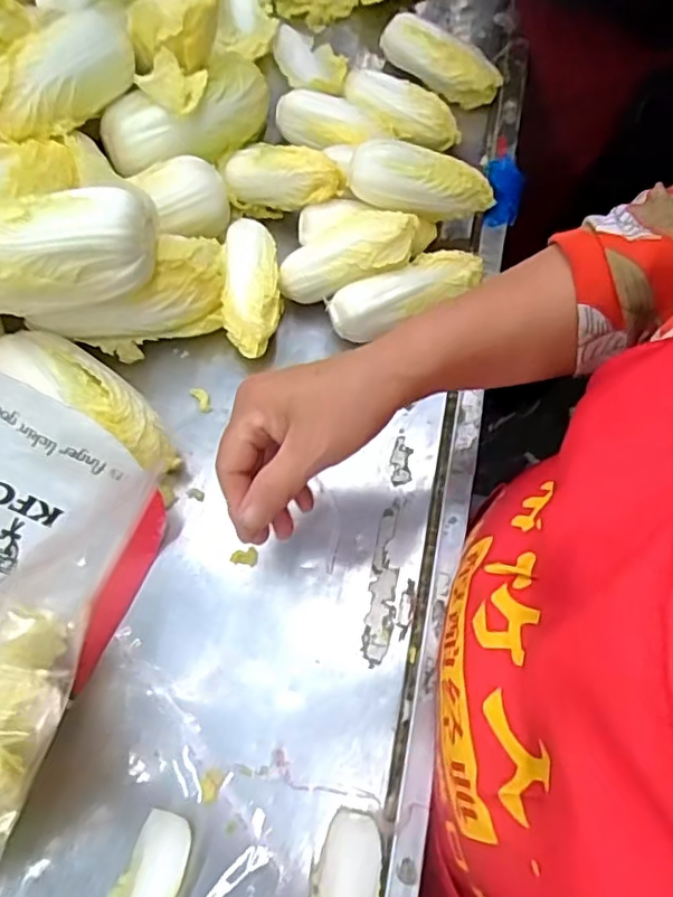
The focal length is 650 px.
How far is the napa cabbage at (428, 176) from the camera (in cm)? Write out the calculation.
Endpoints: (348, 164), (494, 199)
Actual size ~ 12.0 cm
Apparent size = sqrt((494 - 348)**2 + (199 - 164)**2) = 150 px
Depth = focal length * actual size / apparent size = 650 * 12.0 / 150 = 52.0 cm
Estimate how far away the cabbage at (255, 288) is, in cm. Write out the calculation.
Endpoints: (252, 219), (252, 360)
Actual size ~ 11.5 cm
Apparent size = 360 - 219 = 141 px
Depth = focal length * actual size / apparent size = 650 * 11.5 / 141 = 53.0 cm
